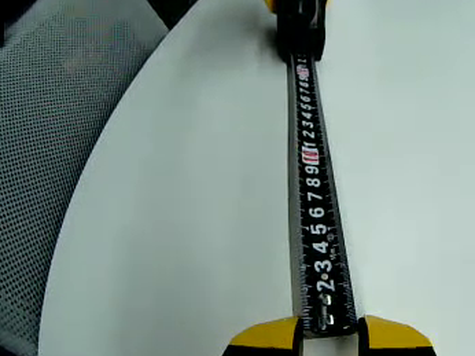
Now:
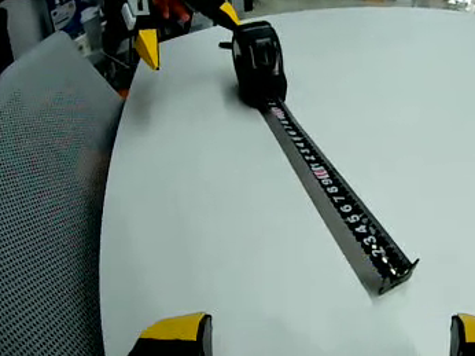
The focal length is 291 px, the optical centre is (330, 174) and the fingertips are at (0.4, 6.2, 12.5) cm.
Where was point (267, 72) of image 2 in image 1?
[303, 23]
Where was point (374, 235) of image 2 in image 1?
[328, 242]
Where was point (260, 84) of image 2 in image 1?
[293, 36]
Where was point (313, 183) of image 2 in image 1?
[296, 164]
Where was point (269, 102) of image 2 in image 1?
[299, 58]
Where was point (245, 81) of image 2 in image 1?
[281, 31]
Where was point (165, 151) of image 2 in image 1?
[175, 93]
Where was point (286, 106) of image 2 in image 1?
[315, 67]
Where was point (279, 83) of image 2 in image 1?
[315, 38]
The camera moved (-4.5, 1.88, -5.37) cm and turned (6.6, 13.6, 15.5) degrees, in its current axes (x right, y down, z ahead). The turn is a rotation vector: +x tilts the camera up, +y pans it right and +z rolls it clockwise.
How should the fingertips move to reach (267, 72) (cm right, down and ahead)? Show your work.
In image 1: (303, 23)
Lens distortion: significant, but it mostly cancels in the depth
With the camera's turn undone = (303, 23) rotated by (-6.6, -13.6, -15.5) degrees = (198, 77)
Disparity in x = 198 − 267 = -69 px
Pixels from centre = 198 − 330 = -132 px
Depth = (focal length × move right − pixels from centre × move ahead) ÷ disparity = (291 × (-4.5) − (-132) × (-5.37)) ÷ (-69) = (-1309.5 − 708.84) ÷ (-69) = -2018.34 ÷ (-69) = 29.3 cm
Right of the camera ≈ -6.8 cm
Down from the camera ≈ -11.0 cm
Offset = (right, down, depth) − fingertips = (-6.8, -11.0, 29.3) − (0.4, 6.2, 12.5) = (-7.2, -17.2, 16.8) cm
Between the fingers? no
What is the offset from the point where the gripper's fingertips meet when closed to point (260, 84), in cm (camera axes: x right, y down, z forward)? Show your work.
In image 1: (293, 36)
Lens distortion: significant, but it mostly cancels in the depth
With the camera's turn undone = (293, 36) rotated by (-6.6, -13.6, -15.5) degrees = (190, 91)
Disparity in x = 190 − 260 = -70 px
Pixels from centre = 190 − 330 = -140 px
Depth = (focal length × move right − pixels from centre × move ahead) ÷ disparity = (291 × (-4.5) − (-140) × (-5.37)) ÷ (-70) = (-1309.5 − 751.8) ÷ (-70) = -2061.3 ÷ (-70) = 29.4 cm
Right of the camera ≈ -7.6 cm
Down from the camera ≈ -9.6 cm
Offset = (right, down, depth) − fingertips = (-7.6, -9.6, 29.4) − (0.4, 6.2, 12.5) = (-8.0, -15.8, 16.9) cm
Between the fingers? no
